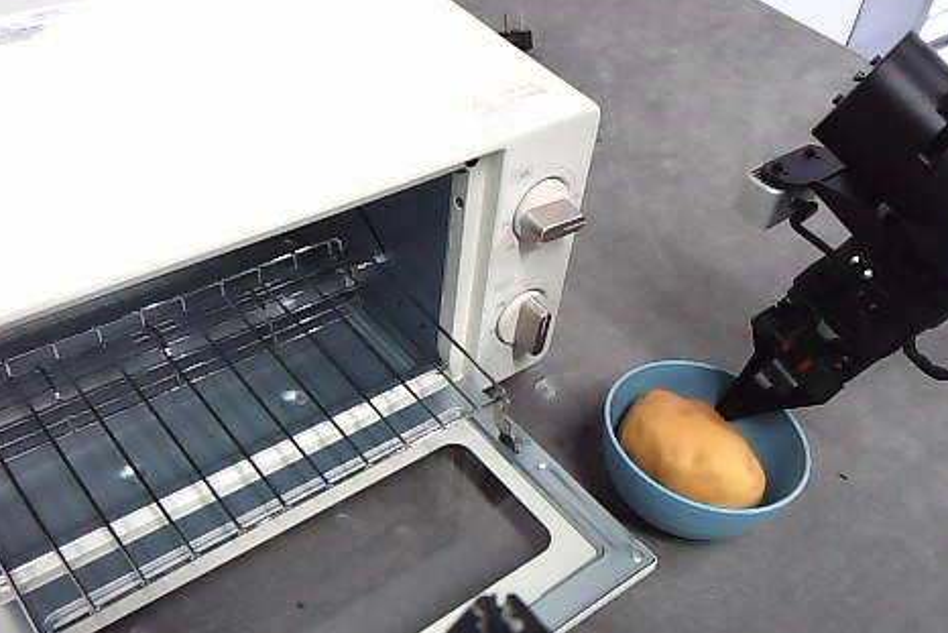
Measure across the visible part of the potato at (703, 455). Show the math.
Physical span ≈ 9.2 cm
Edge pixels: (630, 407), (762, 495)
Apparent span = √((762 − 630)² + (495 − 407)²) = 159 px
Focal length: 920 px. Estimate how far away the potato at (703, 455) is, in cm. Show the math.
Distance = focal length × physical span ÷ apparent span = 920 × 9.2 ÷ 159 = 53.2 cm
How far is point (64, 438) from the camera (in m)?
0.51
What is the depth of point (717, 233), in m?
0.75
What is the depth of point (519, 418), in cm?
59.3
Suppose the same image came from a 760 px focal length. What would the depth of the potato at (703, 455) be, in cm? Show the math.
Distance = focal length × physical span ÷ apparent span = 760 × 9.2 ÷ 159 = 44.0 cm
